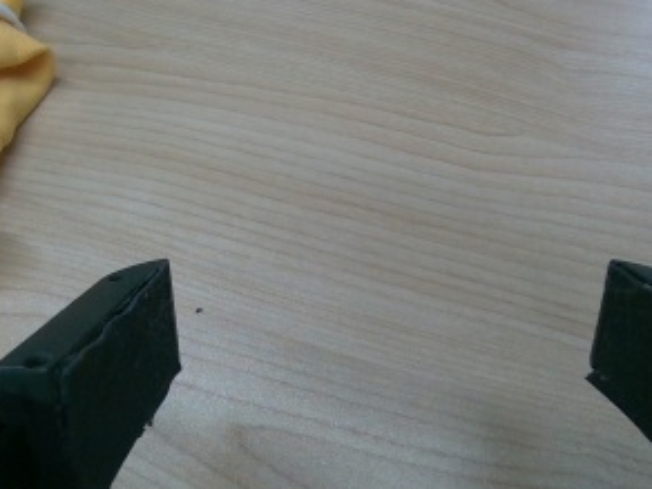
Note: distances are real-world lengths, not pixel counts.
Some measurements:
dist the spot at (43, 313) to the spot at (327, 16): 7 inches
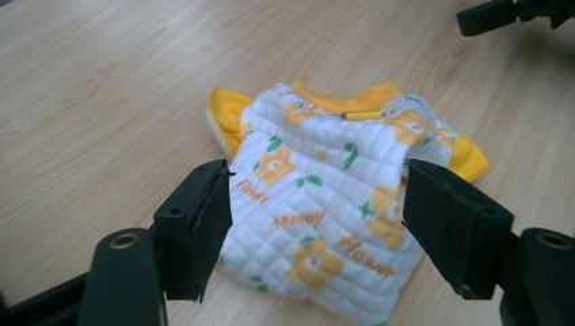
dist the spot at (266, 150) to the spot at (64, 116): 8 inches
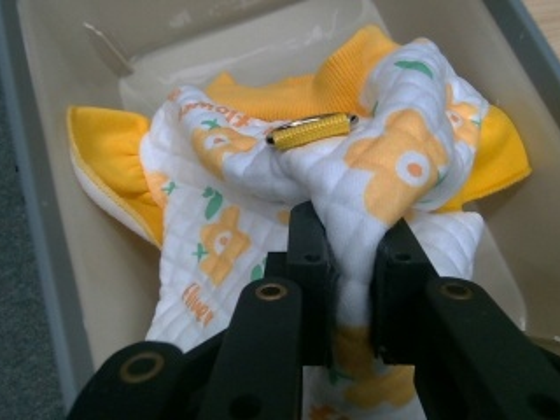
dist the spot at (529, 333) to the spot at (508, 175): 4 inches
